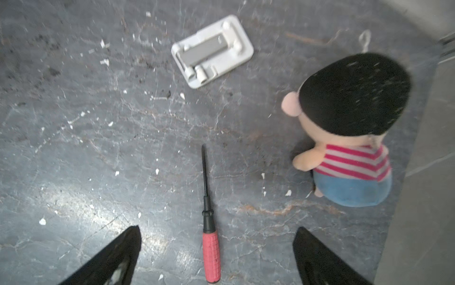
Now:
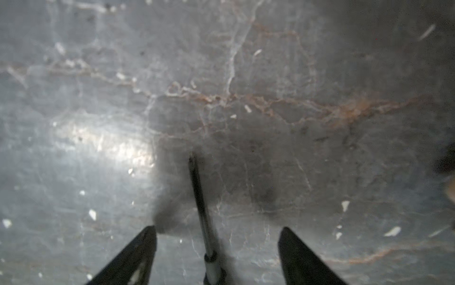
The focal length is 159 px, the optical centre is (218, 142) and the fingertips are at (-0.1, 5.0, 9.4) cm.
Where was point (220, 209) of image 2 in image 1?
[211, 173]
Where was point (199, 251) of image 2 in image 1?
[200, 199]
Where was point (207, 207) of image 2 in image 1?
[206, 171]
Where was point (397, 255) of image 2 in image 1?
[296, 210]
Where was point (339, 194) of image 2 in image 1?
[259, 169]
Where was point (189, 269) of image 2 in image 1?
[194, 212]
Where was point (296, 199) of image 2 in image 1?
[242, 170]
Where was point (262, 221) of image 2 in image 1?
[229, 181]
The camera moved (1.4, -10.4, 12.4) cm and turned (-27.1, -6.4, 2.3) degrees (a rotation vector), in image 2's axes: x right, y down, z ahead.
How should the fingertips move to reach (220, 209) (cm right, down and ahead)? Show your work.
Match in image 1: (211, 173)
Lens distortion: small
With the camera's turn undone = (211, 173) rotated by (27.1, 6.4, -2.3) degrees = (229, 96)
Parallax in y = 96 − 209 = -113 px
Pixels from centre = 96 − 142 = -46 px
Depth = (focal length × move down − pixels from centre × move ahead) / parallax = (159 × (-10.4) − (-46) × 12.4) / (-113) = (-1653.6 − (-570.4)) / (-113) = -1083.2 / (-113) = 9.6 cm
Right of the camera ≈ 0.1 cm
Down from the camera ≈ 3.8 cm
From the fingertips = (right, down, depth) − fingertips = (0.1, 3.8, 9.6) − (-0.1, 5.0, 9.4) = (0.2, -1.2, 0.2) cm
Between the fingers? maybe
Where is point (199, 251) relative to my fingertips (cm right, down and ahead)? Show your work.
Match in image 1: (200, 199)
Lens distortion: small
With the camera's turn undone = (200, 199) rotated by (27.1, 6.4, -2.3) degrees = (219, 122)
Parallax in y = 122 − 251 = -129 px
Pixels from centre = 122 − 142 = -20 px
Depth = (focal length × move down − pixels from centre × move ahead) / parallax = (159 × (-10.4) − (-20) × 12.4) / (-129) = (-1653.6 − (-248)) / (-129) = -1405.6 / (-129) = 10.9 cm
Right of the camera ≈ -1.3 cm
Down from the camera ≈ 7.0 cm
From the fingertips = (right, down, depth) − fingertips = (-1.3, 7.0, 10.9) − (-0.1, 5.0, 9.4) = (-1.2, 2.0, 1.5) cm
Between the fingers? no
